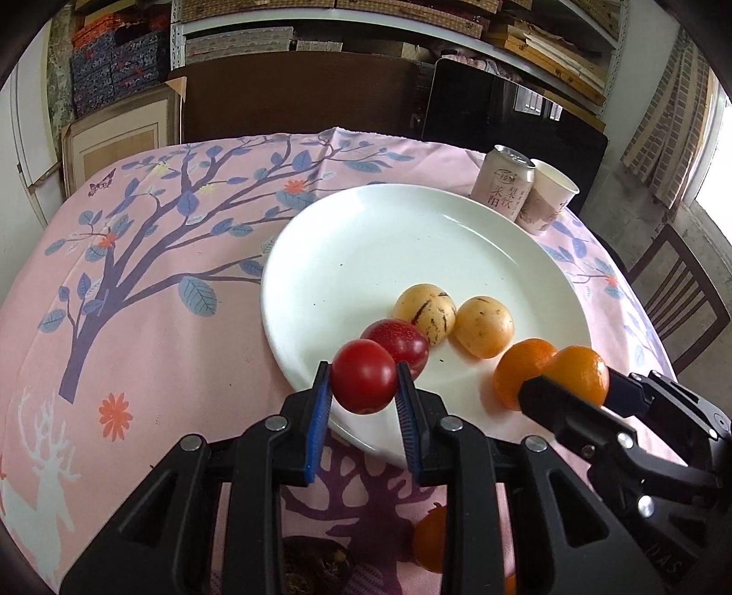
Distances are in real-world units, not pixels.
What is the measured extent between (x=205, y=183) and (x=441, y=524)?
0.386 meters

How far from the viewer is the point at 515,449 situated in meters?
0.067

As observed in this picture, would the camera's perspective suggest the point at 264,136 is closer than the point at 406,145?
Yes

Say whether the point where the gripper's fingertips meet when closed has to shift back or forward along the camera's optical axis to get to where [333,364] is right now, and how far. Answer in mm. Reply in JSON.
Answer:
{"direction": "back", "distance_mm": 19}

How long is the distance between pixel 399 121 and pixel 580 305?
943 millimetres

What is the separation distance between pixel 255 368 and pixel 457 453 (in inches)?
5.23

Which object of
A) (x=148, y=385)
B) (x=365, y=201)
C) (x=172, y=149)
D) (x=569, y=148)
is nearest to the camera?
(x=148, y=385)

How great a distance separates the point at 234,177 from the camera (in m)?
0.298

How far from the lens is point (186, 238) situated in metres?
0.222

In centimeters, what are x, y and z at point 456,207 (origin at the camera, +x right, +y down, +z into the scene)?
(9.7, -9.7, 26.6)

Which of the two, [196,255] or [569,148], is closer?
[196,255]

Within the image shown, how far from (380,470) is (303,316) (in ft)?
0.344

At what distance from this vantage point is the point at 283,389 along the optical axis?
0.156 meters

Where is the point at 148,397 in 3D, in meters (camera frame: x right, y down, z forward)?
(-0.135, 0.061, 0.133)

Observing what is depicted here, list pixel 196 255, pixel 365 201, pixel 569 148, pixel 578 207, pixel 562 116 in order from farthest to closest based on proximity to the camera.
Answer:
pixel 578 207 > pixel 569 148 > pixel 562 116 > pixel 365 201 > pixel 196 255

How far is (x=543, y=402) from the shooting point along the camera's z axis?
0.086 metres

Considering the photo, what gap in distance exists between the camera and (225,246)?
0.225 metres

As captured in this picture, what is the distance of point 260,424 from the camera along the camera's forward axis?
7.6cm

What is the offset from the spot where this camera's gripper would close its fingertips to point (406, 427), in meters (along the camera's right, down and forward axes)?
(0.015, 0.008, -0.042)

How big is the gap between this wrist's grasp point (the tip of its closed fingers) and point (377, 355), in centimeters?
2.6

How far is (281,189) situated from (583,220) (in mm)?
1573

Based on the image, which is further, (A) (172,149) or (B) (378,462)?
(A) (172,149)

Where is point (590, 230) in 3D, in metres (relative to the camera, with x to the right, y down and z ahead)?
(1.220, -0.379, 1.099)

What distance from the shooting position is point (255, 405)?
0.481 feet

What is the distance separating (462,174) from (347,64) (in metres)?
0.700

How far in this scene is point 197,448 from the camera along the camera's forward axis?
0.200ft

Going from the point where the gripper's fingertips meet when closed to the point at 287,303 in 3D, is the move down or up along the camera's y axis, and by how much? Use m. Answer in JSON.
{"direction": "up", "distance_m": 0.033}
